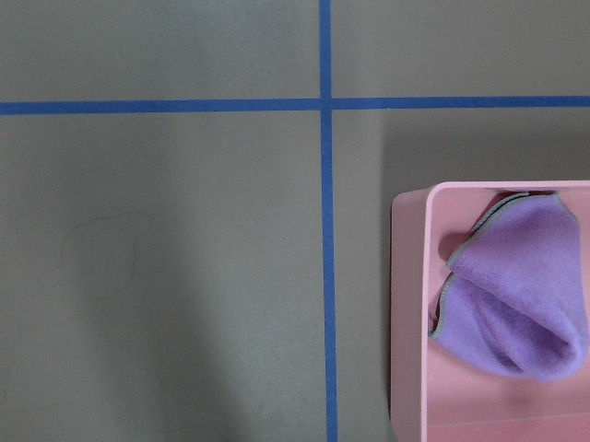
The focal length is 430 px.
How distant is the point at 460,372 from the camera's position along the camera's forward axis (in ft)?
1.322

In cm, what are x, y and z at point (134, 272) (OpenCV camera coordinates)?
(-14.0, 4.6, 37.0)

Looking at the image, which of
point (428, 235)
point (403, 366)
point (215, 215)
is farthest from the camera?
point (215, 215)

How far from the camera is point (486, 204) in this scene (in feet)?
1.285

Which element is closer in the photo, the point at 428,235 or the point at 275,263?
the point at 428,235

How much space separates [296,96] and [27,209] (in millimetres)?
247

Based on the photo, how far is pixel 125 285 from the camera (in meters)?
0.370

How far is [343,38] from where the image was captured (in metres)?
0.369

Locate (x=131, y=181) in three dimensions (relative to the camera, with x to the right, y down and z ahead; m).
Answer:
(-0.140, -0.032, 0.363)

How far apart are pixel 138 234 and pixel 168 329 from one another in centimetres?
8.8

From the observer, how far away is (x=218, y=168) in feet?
1.210

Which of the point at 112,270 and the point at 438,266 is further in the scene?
the point at 438,266

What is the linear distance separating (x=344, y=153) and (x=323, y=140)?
2.2 centimetres

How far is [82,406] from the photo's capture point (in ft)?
1.229

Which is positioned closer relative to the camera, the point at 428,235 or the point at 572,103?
the point at 428,235

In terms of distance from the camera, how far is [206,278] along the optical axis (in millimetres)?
376

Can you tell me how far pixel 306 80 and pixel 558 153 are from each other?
0.244 m

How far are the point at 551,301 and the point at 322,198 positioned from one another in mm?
200

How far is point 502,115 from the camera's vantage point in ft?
1.275

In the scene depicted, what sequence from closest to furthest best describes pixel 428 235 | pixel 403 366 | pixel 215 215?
pixel 428 235 < pixel 403 366 < pixel 215 215

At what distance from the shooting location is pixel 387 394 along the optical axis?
40.0 cm

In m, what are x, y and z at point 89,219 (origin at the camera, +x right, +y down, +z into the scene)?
(-0.175, 0.000, 0.363)

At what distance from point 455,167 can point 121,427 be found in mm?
382
